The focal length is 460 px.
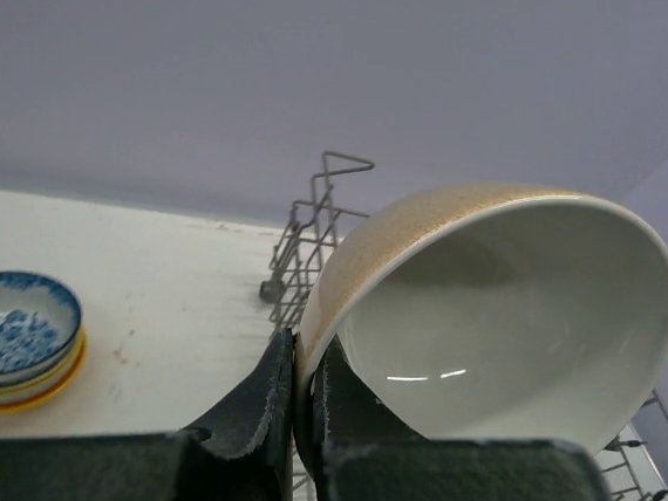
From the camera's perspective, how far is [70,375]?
0.441 m

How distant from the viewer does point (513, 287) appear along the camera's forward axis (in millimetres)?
175

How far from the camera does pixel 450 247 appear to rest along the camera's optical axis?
174 mm

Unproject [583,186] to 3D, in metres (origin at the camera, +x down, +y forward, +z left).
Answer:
(-0.117, 0.834, -0.458)

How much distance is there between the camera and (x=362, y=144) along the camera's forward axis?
671 millimetres

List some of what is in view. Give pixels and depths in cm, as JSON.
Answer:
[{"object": "beige bowl", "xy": [506, 314], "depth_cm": 17.8}]

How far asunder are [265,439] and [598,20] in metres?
0.700

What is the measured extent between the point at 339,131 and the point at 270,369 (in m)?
0.574

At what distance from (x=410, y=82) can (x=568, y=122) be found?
285mm

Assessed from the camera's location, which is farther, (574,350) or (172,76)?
(172,76)

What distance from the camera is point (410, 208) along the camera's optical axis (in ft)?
0.421

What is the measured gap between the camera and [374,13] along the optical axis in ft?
1.724

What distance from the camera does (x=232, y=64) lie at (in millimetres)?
544

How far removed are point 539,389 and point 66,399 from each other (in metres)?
0.477

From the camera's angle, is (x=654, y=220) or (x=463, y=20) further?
(x=654, y=220)

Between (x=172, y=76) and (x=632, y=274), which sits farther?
(x=172, y=76)

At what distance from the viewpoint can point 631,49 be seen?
62.3cm

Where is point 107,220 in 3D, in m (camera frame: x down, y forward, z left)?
(-0.041, 0.629, 0.313)
